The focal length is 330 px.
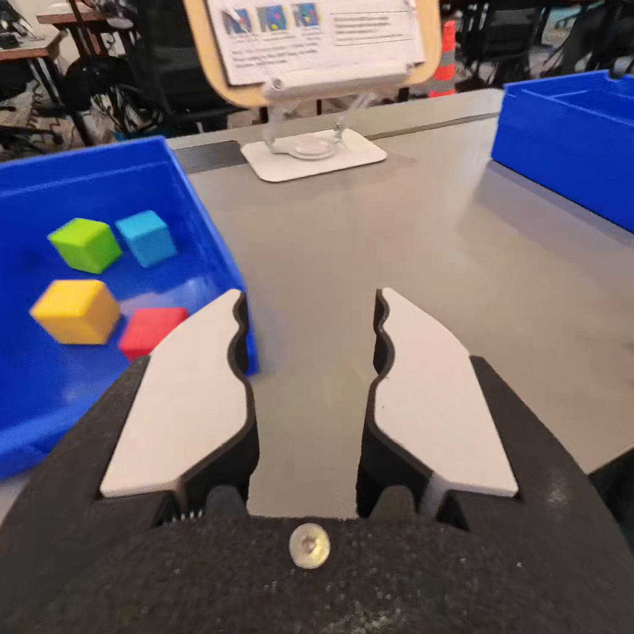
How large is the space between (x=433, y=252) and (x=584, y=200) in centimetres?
23.9

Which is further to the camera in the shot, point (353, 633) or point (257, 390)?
point (257, 390)

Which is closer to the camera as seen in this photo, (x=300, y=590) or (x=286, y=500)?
(x=300, y=590)

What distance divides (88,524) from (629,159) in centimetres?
54.8

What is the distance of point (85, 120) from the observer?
236.5 centimetres

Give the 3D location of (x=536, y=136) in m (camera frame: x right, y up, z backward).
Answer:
(0.310, 0.255, -0.466)

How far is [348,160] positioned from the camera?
0.55 metres

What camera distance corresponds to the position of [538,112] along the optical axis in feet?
1.48

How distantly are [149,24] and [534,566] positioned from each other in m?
2.01

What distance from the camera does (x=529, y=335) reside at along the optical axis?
298 millimetres

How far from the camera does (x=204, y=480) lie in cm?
6.4

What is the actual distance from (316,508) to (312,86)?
0.46 metres

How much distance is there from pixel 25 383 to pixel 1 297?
11.2 cm

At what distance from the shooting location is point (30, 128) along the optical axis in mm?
2274

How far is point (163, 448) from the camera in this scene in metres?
0.07

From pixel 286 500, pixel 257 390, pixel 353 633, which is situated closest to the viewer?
pixel 353 633

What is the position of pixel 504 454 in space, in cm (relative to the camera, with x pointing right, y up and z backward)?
(3.8, -2.7, -6.6)

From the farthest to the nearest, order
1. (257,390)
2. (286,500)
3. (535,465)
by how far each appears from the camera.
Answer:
(257,390), (286,500), (535,465)

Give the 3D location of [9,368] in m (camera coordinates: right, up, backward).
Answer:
(-0.263, -0.044, -0.281)

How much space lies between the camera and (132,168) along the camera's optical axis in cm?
37.2

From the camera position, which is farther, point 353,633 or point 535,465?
point 535,465

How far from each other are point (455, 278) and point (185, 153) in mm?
521

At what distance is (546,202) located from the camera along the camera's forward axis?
45.5cm
